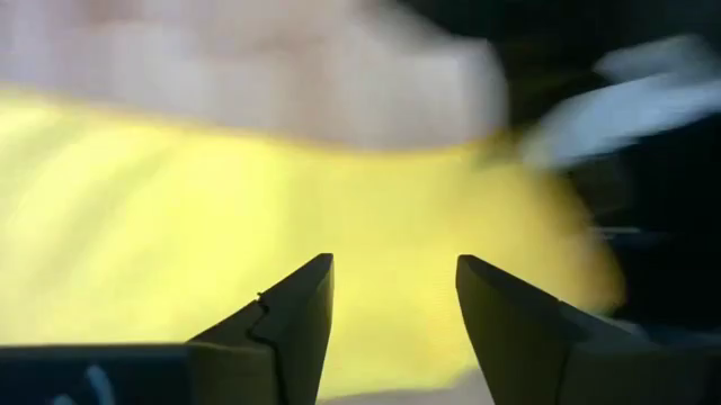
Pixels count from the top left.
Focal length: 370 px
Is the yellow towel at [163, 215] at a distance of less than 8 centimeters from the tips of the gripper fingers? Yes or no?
no

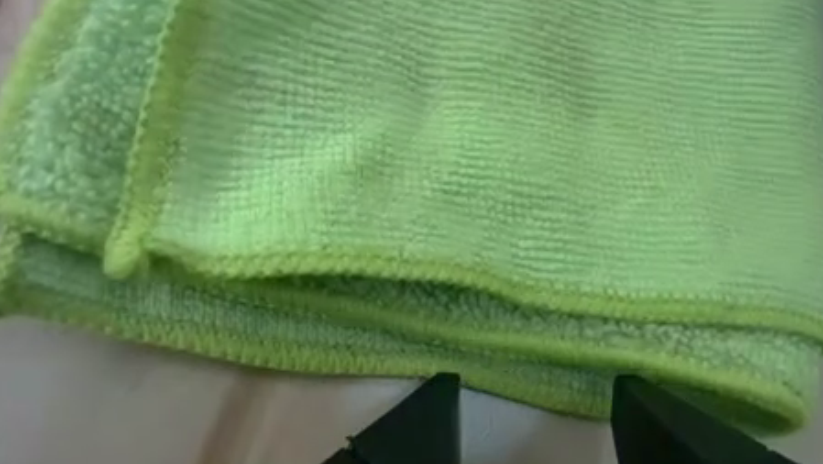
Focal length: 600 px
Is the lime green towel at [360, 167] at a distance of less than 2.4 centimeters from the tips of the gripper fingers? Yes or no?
no

